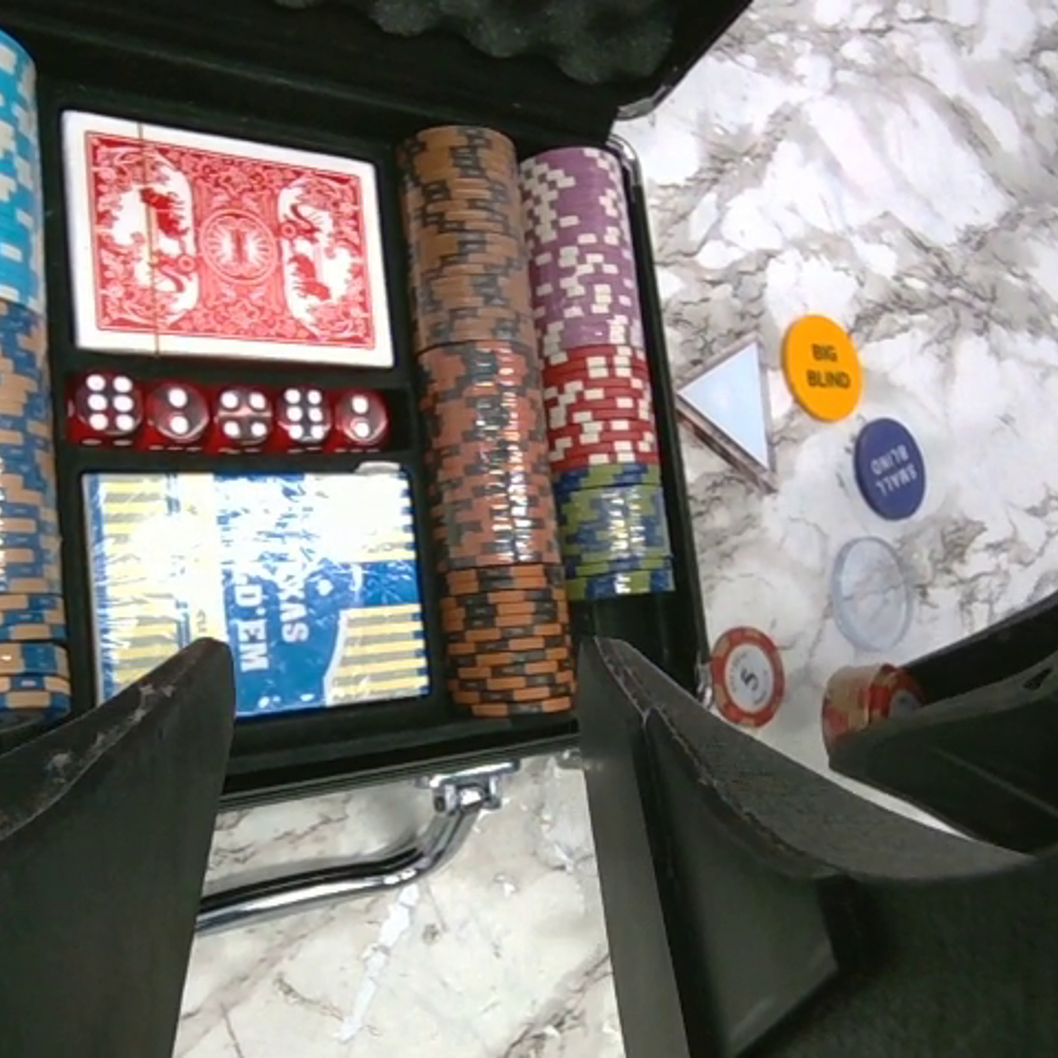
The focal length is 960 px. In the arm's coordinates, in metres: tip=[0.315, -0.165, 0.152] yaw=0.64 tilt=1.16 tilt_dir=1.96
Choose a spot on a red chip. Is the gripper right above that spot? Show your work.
Red chip: at (748, 671)
Going straight down, the gripper lands at: (175, 702)
Error right in the image ≈ 0.222 m
Error up in the image ≈ 0.017 m
Image right, in the arm's axes = (cos(yaw), sin(yaw)) = (cos(0.64), sin(0.64)) = (0.802, 0.597)
Image up, in the arm's axes = (-sin(yaw), cos(yaw)) = (-0.597, 0.802)
Move = error right × image right + error up × image up = 0.222 × (0.802, 0.597) + 0.017 × (-0.597, 0.802) = (0.168, 0.146) m
New position = tip + move = (0.315, -0.165) + (0.168, 0.146) = (0.483, -0.019) m
Length of the move = √(0.168² + 0.146²) = 0.223 m
Lined up (within 0.02 m)? 0.223 ≥ 0.02, so no
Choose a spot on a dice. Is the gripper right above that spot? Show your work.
Dice: at (106, 397)
Going straight down, the gripper lands at: (175, 702)
Error right in the image ≈ -0.030 m
Error up in the image ≈ 0.073 m
Image right, in the arm's axes = (cos(yaw), sin(yaw)) = (cos(0.64), sin(0.64)) = (0.802, 0.597)
Image up, in the arm's axes = (-sin(yaw), cos(yaw)) = (-0.597, 0.802)
Move = error right × image right + error up × image up = -0.030 × (0.802, 0.597) + 0.073 × (-0.597, 0.802) = (-0.068, 0.041) m
New position = tip + move = (0.315, -0.165) + (-0.068, 0.041) = (0.247, -0.124) m
Length of the move = √((-0.068)² + 0.041²) = 0.079 m
Lined up (within 0.02 m)? 0.079 ≥ 0.02, so no
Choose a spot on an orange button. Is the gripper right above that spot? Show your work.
Orange button: at (821, 353)
Going straight down, the gripper lands at: (175, 702)
Error right in the image ≈ 0.274 m
Error up in the image ≈ 0.160 m
Image right, in the arm's axes = (cos(yaw), sin(yaw)) = (cos(0.64), sin(0.64)) = (0.802, 0.597)
Image up, in the arm's axes = (-sin(yaw), cos(yaw)) = (-0.597, 0.802)
Move = error right × image right + error up × image up = 0.274 × (0.802, 0.597) + 0.160 × (-0.597, 0.802) = (0.124, 0.292) m
New position = tip + move = (0.315, -0.165) + (0.124, 0.292) = (0.439, 0.127) m
Length of the move = √(0.124² + 0.292²) = 0.317 m
Lined up (within 0.02 m)? 0.317 ≥ 0.02, so no
